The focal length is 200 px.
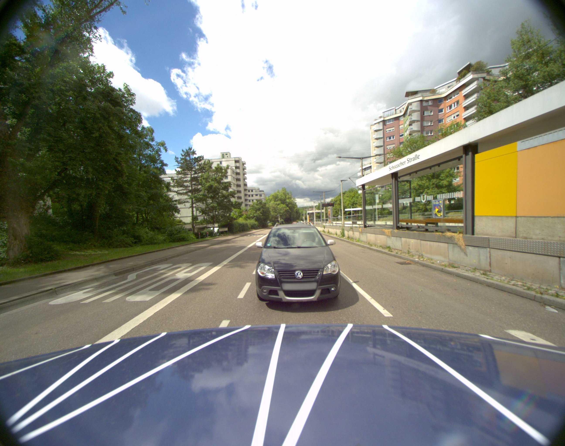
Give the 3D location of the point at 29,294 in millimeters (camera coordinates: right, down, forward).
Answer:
(-6186, 1680, 4836)

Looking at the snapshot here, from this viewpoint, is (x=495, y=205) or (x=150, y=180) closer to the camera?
(x=495, y=205)

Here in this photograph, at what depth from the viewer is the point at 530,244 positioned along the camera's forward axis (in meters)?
3.97

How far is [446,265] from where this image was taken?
6.02 metres

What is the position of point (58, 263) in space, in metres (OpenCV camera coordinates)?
(-9.75, 1.65, 8.58)

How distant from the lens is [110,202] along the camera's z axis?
48.4ft

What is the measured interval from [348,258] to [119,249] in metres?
15.8

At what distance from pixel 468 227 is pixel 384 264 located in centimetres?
268

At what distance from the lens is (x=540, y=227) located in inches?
150

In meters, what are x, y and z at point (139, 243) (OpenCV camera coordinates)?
(-12.38, 1.58, 17.01)

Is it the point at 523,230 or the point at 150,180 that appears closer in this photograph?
the point at 523,230

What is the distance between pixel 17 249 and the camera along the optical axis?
7.88 m

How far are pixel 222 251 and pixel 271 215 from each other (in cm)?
4893

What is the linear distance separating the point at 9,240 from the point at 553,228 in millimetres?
17391

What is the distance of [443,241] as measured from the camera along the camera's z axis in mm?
6046

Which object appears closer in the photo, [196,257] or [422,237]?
[422,237]

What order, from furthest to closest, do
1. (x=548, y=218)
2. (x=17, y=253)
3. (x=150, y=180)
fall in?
(x=150, y=180) > (x=17, y=253) > (x=548, y=218)

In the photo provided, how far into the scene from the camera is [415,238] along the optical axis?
7362 mm

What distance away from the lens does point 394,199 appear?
887 centimetres

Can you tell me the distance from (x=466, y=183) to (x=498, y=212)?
3.66 feet

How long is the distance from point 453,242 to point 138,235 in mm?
20384

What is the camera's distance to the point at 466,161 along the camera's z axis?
5206 millimetres

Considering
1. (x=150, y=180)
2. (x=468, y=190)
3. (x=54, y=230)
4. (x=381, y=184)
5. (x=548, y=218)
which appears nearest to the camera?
(x=548, y=218)
